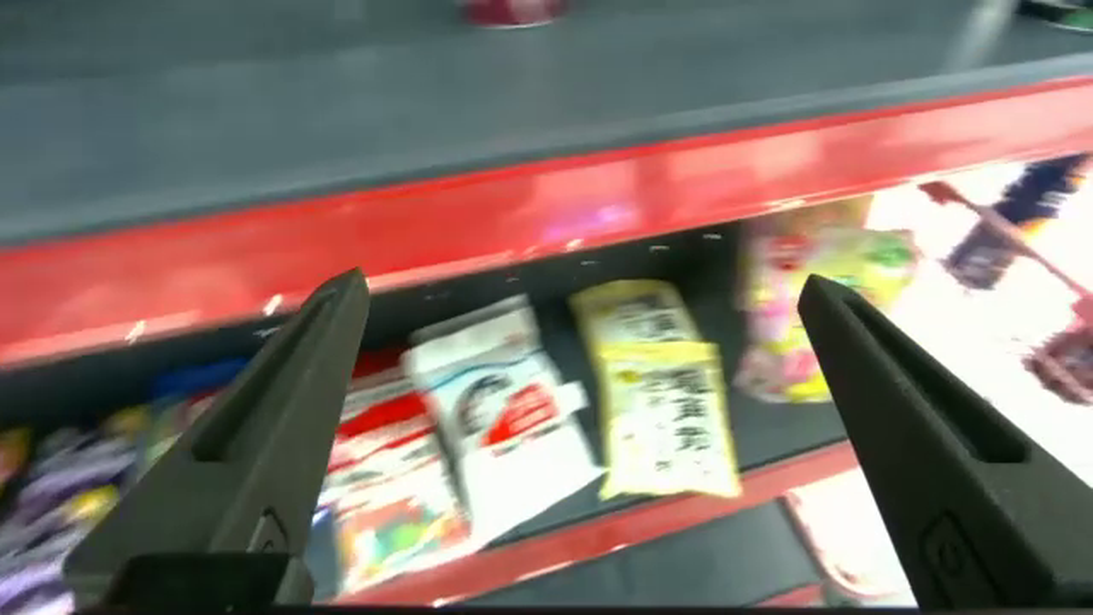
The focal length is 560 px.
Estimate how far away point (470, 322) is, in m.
0.66
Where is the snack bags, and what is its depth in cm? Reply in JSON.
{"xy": [658, 393], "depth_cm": 61.3}
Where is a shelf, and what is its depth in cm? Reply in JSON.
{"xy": [511, 188], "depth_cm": 22.7}
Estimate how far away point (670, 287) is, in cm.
72.5
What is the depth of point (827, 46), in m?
0.29
